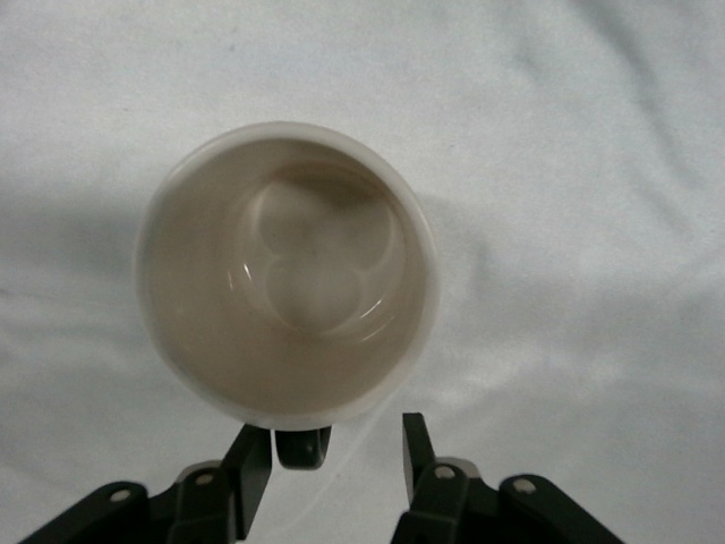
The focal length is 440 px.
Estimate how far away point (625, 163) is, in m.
0.207
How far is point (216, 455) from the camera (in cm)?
23.6
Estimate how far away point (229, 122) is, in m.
0.211
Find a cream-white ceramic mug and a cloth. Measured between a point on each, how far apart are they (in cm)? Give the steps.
Cream-white ceramic mug: pixel (288, 269), depth ≈ 21.7 cm
Cloth: pixel (552, 130), depth ≈ 20.6 cm
Offset across the image ≈ 14.2 cm
Depth offset = 21.7 - 20.6 = 1.1 cm
Total distance = √(offset across the image² + depth offset²) = √(14.2² + 1.1²) = 14.2 cm
